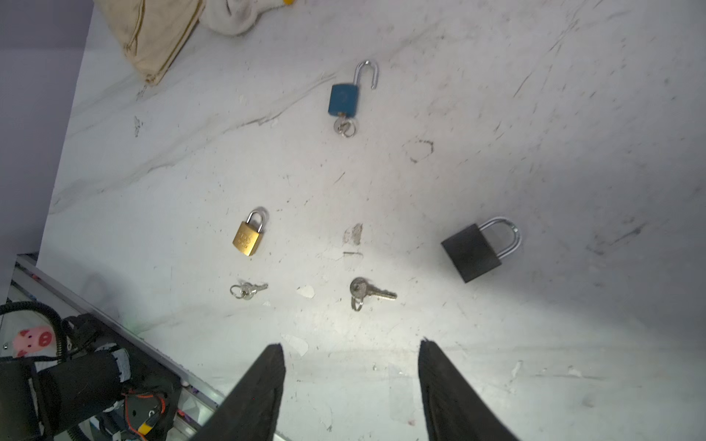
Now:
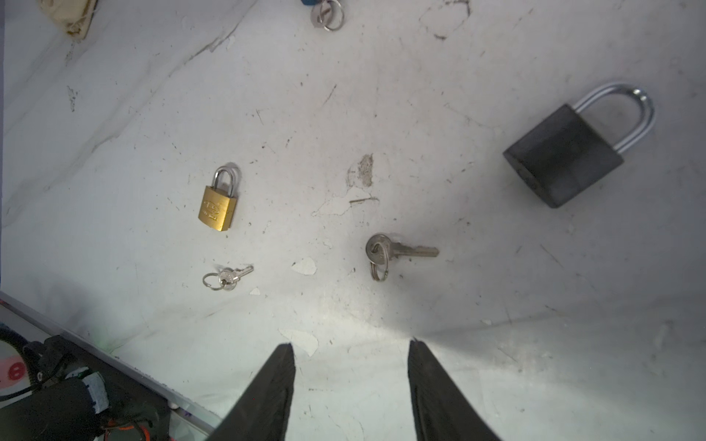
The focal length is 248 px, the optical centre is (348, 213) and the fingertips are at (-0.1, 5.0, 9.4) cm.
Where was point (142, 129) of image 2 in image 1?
[194, 166]
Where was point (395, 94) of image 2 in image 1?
[381, 189]
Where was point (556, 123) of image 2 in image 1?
[469, 234]
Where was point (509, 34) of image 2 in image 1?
[453, 170]
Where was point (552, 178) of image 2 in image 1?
[464, 265]
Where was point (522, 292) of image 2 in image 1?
[443, 331]
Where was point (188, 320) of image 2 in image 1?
[209, 317]
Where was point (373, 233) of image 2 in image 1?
[356, 276]
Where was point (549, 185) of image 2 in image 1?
[461, 269]
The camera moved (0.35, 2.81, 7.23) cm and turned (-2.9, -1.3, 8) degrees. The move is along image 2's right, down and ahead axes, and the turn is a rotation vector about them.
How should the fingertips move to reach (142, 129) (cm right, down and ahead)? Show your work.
Match in image 1: (194, 166)
Lens distortion: small
With the camera's turn undone = (194, 166) rotated by (2.9, 1.3, -8) degrees = (195, 175)
Disparity in x = 195 - 142 = 53 px
Pixels from centre = 195 - 348 = -153 px
Depth = (focal length * move right - pixels from centre * move ahead) / disparity = (248 * 0.35 - (-153) * 7.23) / 53 = (86.8 - (-1106.19)) / 53 = 1192.99 / 53 = 22.5 cm
Right of the camera: about -18.8 cm
Down from the camera: about -7.1 cm
Offset = (right, down, depth) - fingertips = (-18.8, -7.1, 22.5) - (-0.1, 5.0, 9.4) = (-18.7, -12.1, 13.1) cm
Would closing now pinch that exact spot? no
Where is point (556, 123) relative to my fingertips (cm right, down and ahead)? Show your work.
Match in image 1: (469, 234)
Lens distortion: small, but non-square pixels can throw off triangulation
Depth by eye: about 10.5 cm
Right of the camera: about 8.8 cm
Down from the camera: about -3.6 cm
Offset = (right, down, depth) - fingertips = (8.8, -3.6, 10.5) - (-0.1, 5.0, 9.4) = (8.9, -8.6, 1.1) cm
Would closing now pinch that exact spot? no
